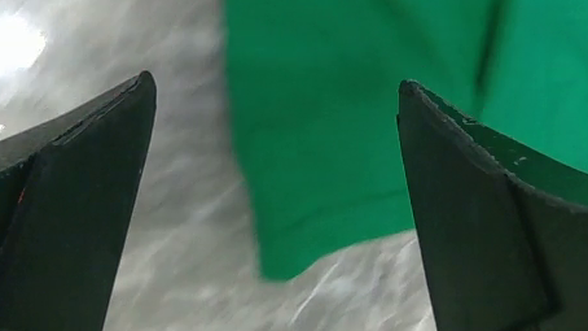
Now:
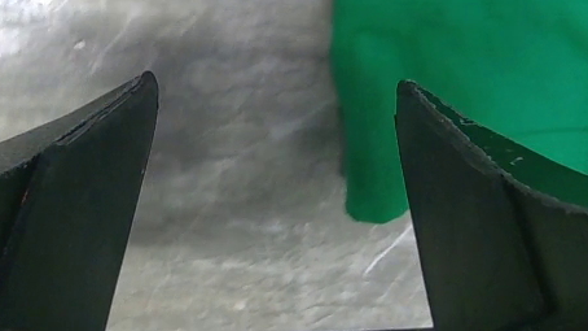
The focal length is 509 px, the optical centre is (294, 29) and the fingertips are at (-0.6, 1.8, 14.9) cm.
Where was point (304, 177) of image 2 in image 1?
[225, 248]
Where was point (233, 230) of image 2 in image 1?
[170, 302]
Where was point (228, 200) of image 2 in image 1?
[162, 277]
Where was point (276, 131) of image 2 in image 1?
[196, 214]
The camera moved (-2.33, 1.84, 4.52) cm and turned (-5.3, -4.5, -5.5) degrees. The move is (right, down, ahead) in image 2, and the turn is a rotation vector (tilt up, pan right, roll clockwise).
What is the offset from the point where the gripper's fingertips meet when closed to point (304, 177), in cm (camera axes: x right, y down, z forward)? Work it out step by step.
Same point in image 1: (225, 248)
Lens distortion: small
With the camera's turn undone = (225, 248) rotated by (5.3, 4.5, 5.5) degrees = (249, 187)
Shift in x = 249 - 304 = -55 px
Pixels from centre = 249 - 294 = -45 px
Depth = (focal length × move right - pixels from centre × move ahead) / shift = (509 × (-2.33) - (-45) × 4.52) / (-55) = (-1185.97 - (-203.4)) / (-55) = -982.57 / (-55) = 17.9 cm
Right of the camera = (x - centre x) × depth / focal length = (304 - 294) × 17.9 / 509 = 0.4 cm
Down from the camera = (y - centre y) × depth / focal length = (177 - 29) × 17.9 / 509 = 5.2 cm
Offset = (right, down, depth) - fingertips = (0.4, 5.2, 17.9) - (-0.6, 1.8, 14.9) = (1.0, 3.4, 3.0) cm
Would closing now pinch that exact spot? no
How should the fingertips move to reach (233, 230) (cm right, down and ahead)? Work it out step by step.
Same point in image 1: (170, 302)
Lens distortion: small
With the camera's turn undone = (170, 302) rotated by (5.3, 4.5, 5.5) degrees = (194, 230)
Shift in x = 194 - 233 = -39 px
Pixels from centre = 194 - 294 = -100 px
Depth = (focal length × move right - pixels from centre × move ahead) / shift = (509 × (-2.33) - (-100) × 4.52) / (-39) = (-1185.97 - (-452)) / (-39) = -733.97 / (-39) = 18.8 cm
Right of the camera = (x - centre x) × depth / focal length = (233 - 294) × 18.8 / 509 = -2.3 cm
Down from the camera = (y - centre y) × depth / focal length = (230 - 29) × 18.8 / 509 = 7.4 cm
Offset = (right, down, depth) - fingertips = (-2.3, 7.4, 18.8) - (-0.6, 1.8, 14.9) = (-1.7, 5.6, 3.9) cm
Would closing now pinch that exact spot? no
